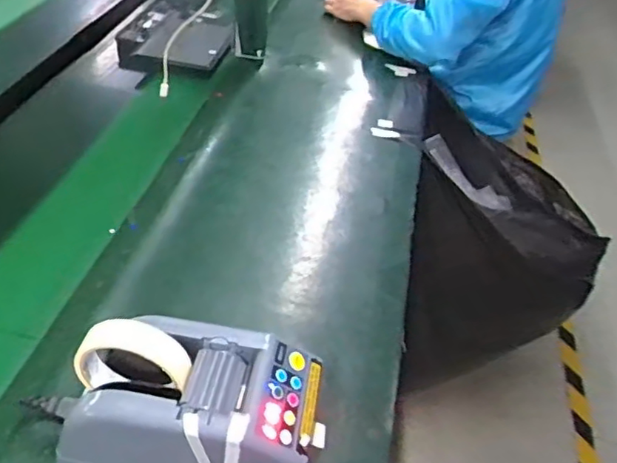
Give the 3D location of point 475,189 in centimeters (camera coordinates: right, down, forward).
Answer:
(41.4, -10.3, 148.9)

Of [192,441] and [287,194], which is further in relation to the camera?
[287,194]

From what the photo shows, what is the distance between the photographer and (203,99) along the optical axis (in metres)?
1.07

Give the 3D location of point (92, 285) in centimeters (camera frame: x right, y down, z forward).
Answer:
(-25.6, 6.5, 68.2)

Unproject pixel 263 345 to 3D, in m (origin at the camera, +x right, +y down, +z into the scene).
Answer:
(-0.038, 0.097, 0.499)

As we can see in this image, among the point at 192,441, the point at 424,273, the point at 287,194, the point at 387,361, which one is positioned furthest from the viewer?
the point at 424,273

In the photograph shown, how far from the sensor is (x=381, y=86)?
47.26 inches

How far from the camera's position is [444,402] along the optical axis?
137.9cm

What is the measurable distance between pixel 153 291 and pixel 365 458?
0.988 ft

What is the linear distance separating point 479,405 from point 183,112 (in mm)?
949

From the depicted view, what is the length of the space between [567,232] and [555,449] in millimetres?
544

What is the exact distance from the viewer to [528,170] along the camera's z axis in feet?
4.42

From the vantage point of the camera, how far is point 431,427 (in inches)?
53.39

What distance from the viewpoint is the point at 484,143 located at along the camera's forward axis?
1322mm

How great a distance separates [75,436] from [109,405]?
0.152ft

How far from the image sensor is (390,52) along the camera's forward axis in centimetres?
132.4

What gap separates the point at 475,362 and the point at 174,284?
37.79 inches

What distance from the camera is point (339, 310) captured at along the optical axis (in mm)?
723

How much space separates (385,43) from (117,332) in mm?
1056

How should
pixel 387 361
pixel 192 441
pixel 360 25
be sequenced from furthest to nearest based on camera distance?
pixel 360 25 > pixel 387 361 > pixel 192 441

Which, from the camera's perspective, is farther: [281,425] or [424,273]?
[424,273]

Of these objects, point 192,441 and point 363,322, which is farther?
point 363,322

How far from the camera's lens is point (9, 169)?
978 mm
